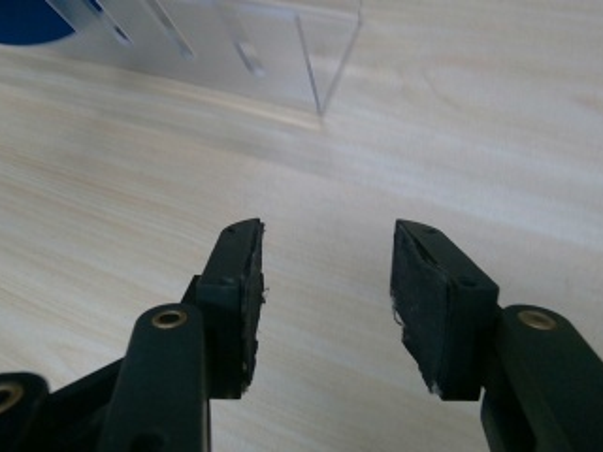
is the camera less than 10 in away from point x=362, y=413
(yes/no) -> yes
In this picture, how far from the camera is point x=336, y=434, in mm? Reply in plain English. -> The z-distance from the camera to point x=336, y=434 is 169 mm.
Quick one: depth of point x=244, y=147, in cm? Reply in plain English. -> From the lens, point x=244, y=147 is about 21.6 cm away.
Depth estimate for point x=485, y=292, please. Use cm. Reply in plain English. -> Along the camera's viewing axis, point x=485, y=292 is 7.2 cm out.
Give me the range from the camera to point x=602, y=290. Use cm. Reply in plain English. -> Point x=602, y=290 lies at roughly 16.8 cm from the camera.
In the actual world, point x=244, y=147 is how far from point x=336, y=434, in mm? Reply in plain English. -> As the crow flies, point x=244, y=147 to point x=336, y=434 is 143 mm.
